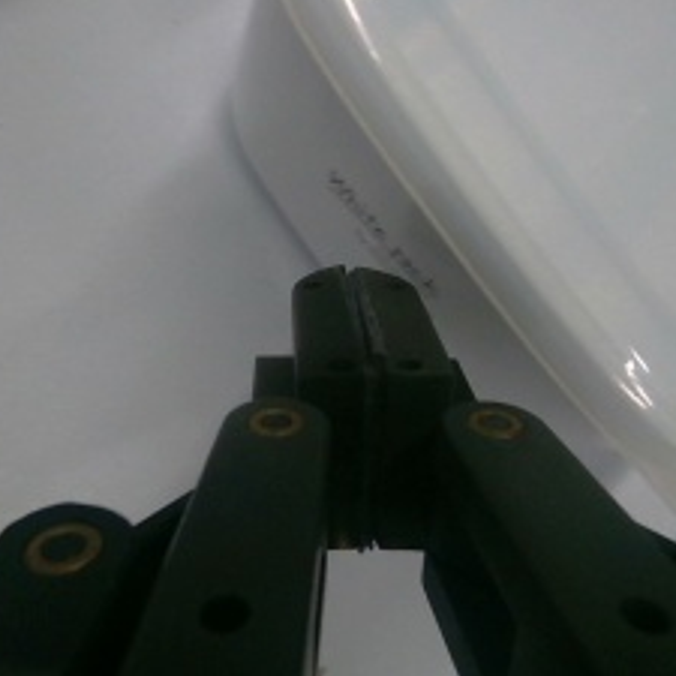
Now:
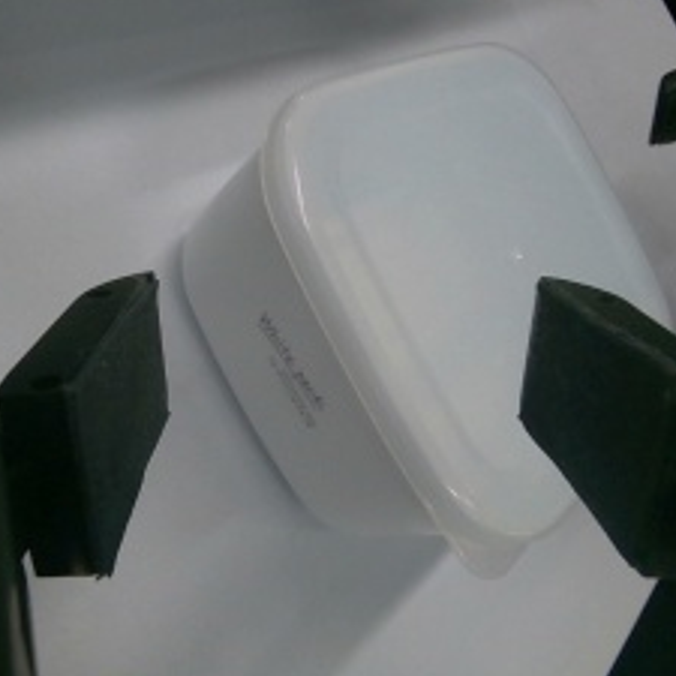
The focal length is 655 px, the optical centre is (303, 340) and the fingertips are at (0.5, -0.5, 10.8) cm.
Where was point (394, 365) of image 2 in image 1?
[528, 226]
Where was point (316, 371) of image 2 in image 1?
[414, 244]
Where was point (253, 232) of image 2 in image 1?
[300, 70]
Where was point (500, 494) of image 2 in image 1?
out of view
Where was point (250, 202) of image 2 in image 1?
[286, 33]
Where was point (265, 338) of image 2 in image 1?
[343, 204]
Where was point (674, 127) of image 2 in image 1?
out of view
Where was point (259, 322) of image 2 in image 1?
[331, 185]
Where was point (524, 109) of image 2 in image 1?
out of view
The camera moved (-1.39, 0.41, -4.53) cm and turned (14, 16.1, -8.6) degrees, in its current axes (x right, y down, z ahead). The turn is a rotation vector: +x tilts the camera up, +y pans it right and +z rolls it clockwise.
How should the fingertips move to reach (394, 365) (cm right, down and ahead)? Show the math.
Same point in image 1: (528, 226)
Lens distortion: small
Corrected for the turn = (528, 226) rotated by (-14, -16.1, 8.6) degrees = (336, 409)
Disparity in x = 336 - 394 = -58 px
Pixels from centre = 336 - 303 = 33 px
Depth = (focal length * move right - pixels from centre * move ahead) / disparity = (655 * (-1.39) - 33 * (-4.53)) / (-58) = (-910.45 - (-149.49)) / (-58) = -760.96 / (-58) = 13.1 cm
Right of the camera = (x - centre x) * depth / focal length = (394 - 303) * 13.1 / 655 = 1.8 cm
Down from the camera = (y - centre y) * depth / focal length = (365 - 340) * 13.1 / 655 = 0.5 cm
From the fingertips = (right, down, depth) - fingertips = (1.8, 0.5, 13.1) - (0.5, -0.5, 10.8) = (1.3, 1.0, 2.3) cm
Would closing now pinch that exact spot? no
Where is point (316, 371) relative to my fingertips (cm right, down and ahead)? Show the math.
Same point in image 1: (414, 244)
Lens distortion: small
Corrected for the turn = (414, 244) rotated by (-14, -16.1, 8.6) degrees = (229, 409)
Disparity in x = 229 - 316 = -87 px
Pixels from centre = 229 - 303 = -74 px
Depth = (focal length * move right - pixels from centre * move ahead) / disparity = (655 * (-1.39) - (-74) * (-4.53)) / (-87) = (-910.45 - 335.22) / (-87) = -1245.67 / (-87) = 14.3 cm
Right of the camera = (x - centre x) * depth / focal length = (316 - 303) * 14.3 / 655 = 0.3 cm
Down from the camera = (y - centre y) * depth / focal length = (371 - 340) * 14.3 / 655 = 0.7 cm
From the fingertips = (right, down, depth) - fingertips = (0.3, 0.7, 14.3) - (0.5, -0.5, 10.8) = (-0.2, 1.2, 3.5) cm
Would closing now pinch that exact spot? no
